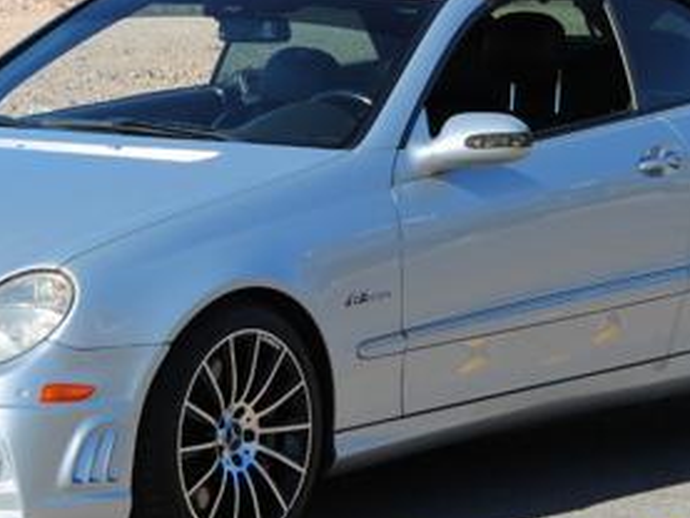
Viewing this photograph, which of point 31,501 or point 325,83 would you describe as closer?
point 31,501

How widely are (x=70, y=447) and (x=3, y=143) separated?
4.58 ft

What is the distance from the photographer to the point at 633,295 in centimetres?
809

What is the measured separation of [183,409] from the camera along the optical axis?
6.77 meters

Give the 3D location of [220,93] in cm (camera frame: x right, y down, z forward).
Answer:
(-35, -46, 794)

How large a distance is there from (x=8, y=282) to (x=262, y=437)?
0.83 m

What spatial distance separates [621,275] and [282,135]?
1.12 m

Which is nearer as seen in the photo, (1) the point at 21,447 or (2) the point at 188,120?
(1) the point at 21,447

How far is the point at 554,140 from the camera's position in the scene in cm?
794

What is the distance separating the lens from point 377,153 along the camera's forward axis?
7.42 metres

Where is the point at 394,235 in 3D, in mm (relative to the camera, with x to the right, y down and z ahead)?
(128, -61, 7326)

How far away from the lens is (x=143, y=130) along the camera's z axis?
7744 mm

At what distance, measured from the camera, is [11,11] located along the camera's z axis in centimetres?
3398

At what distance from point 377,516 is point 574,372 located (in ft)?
2.28

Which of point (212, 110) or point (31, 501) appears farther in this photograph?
point (212, 110)

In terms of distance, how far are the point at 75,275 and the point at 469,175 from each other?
1.42m

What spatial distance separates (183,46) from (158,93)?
591 millimetres

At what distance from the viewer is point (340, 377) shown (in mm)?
7203

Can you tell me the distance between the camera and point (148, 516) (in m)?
6.76

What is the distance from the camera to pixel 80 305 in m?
6.55

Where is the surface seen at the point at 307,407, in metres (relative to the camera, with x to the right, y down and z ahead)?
(-0.09, 0.37, 7.12)
